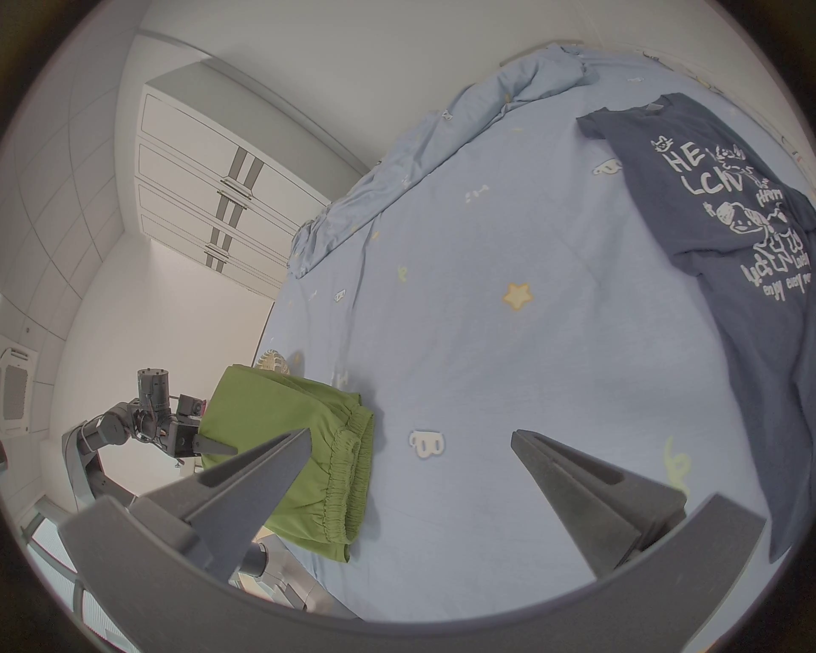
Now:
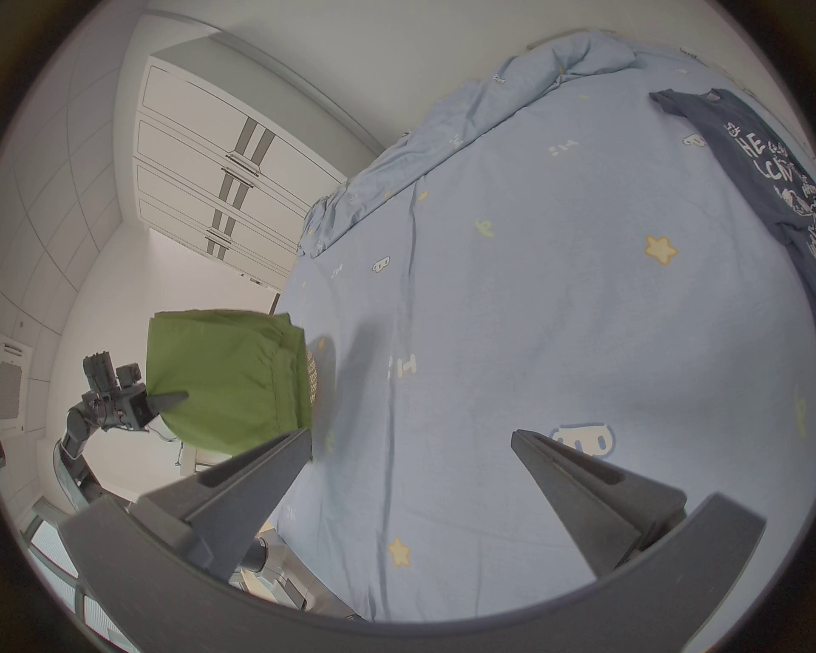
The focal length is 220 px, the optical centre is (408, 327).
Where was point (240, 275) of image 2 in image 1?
[238, 286]
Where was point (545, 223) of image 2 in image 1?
[438, 272]
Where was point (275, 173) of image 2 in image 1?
[266, 196]
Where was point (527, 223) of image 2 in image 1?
[428, 271]
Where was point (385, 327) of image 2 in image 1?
[334, 349]
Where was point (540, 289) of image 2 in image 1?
[420, 328]
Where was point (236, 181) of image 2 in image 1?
[231, 203]
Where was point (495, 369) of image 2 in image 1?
[385, 385]
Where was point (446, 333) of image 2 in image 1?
[365, 357]
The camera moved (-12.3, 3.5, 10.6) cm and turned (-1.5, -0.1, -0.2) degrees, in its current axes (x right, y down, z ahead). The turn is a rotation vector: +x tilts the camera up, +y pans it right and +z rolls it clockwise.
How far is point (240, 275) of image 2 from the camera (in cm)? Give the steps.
Match in image 1: (238, 286)
Lens distortion: too large to triangulate
Estimated depth ~ 190.5 cm
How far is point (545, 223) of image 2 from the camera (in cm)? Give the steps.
Match in image 1: (438, 272)
Lens distortion: too large to triangulate
Estimated depth ~ 23.4 cm
